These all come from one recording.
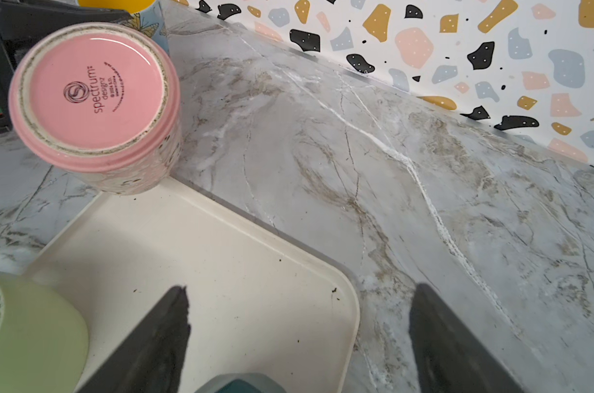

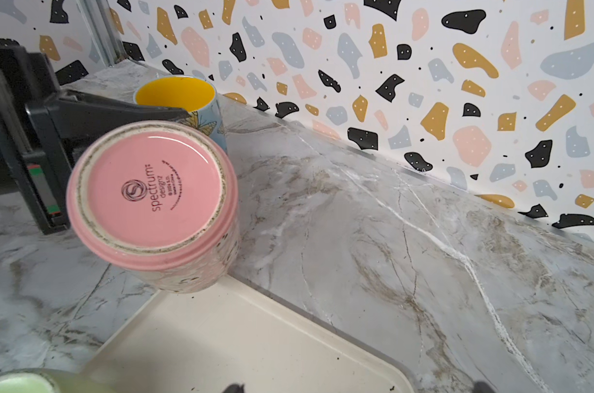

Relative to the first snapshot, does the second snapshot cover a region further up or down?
up
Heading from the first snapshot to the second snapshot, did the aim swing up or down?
up
